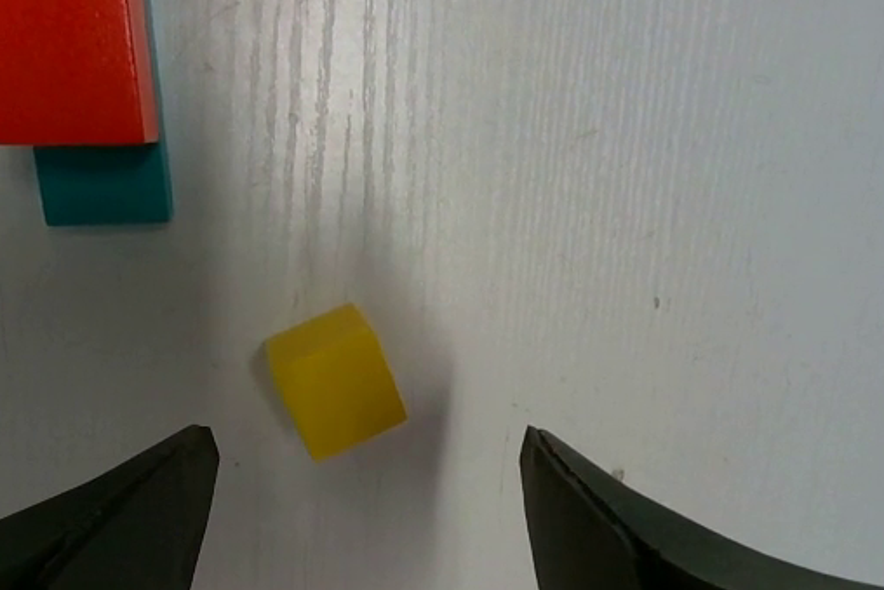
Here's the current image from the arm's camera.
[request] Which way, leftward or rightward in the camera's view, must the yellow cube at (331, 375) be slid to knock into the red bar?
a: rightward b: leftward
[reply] b
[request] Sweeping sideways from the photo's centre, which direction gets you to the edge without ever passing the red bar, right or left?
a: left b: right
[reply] b
